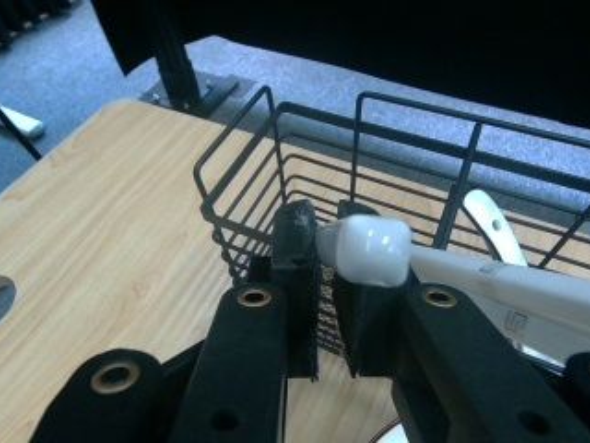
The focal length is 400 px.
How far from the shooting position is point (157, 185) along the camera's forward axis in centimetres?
36.3

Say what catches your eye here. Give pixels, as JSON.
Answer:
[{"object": "white spoon handle", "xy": [375, 250]}]

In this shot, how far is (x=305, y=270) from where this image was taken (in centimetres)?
7.9

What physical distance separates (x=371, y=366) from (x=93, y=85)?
176.6 centimetres

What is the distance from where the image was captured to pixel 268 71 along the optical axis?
152.3cm

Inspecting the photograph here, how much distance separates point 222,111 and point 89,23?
40.54 inches

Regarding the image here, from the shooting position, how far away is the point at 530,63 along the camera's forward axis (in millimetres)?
936

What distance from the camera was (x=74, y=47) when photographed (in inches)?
68.48

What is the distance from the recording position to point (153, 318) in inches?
11.21

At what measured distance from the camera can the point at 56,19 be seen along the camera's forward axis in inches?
75.19

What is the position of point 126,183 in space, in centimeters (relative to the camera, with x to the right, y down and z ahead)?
(-15.6, -3.5, 36.7)

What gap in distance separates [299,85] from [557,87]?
807mm

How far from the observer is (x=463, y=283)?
82 mm

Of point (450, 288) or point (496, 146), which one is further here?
point (496, 146)

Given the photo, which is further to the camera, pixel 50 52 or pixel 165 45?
pixel 50 52

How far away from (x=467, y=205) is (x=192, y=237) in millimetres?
214

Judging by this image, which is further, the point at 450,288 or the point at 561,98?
the point at 561,98

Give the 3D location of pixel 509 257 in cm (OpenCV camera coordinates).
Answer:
(10.1, 1.7, 19.0)
